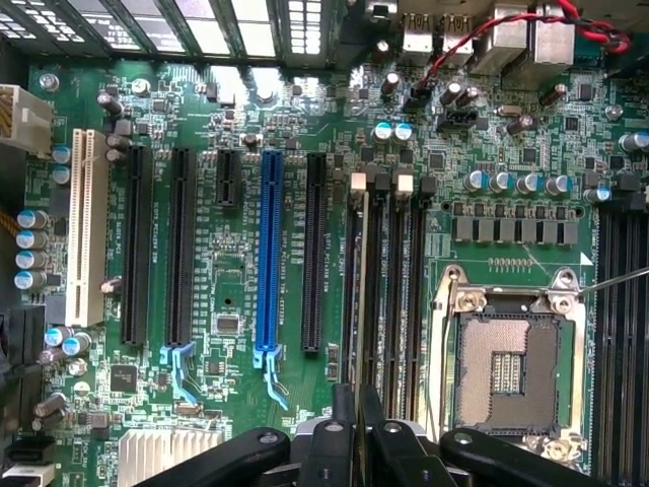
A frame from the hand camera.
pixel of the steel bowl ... not in this picture
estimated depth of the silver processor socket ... 0.19 metres
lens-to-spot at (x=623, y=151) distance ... 0.20 metres
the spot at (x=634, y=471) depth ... 0.19 metres
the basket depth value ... not found
